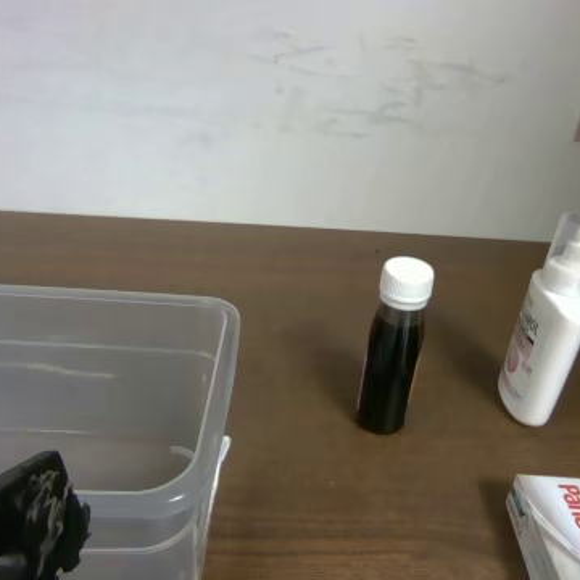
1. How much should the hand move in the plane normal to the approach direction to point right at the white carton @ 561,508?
123 mm right, then 142 mm down
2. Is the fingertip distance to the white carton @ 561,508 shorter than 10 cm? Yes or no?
no
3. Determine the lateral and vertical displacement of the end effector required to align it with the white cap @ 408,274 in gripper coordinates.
50 mm right, then 47 mm down
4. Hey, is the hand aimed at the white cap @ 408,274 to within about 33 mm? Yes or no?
no
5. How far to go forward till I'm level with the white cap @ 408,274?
206 mm
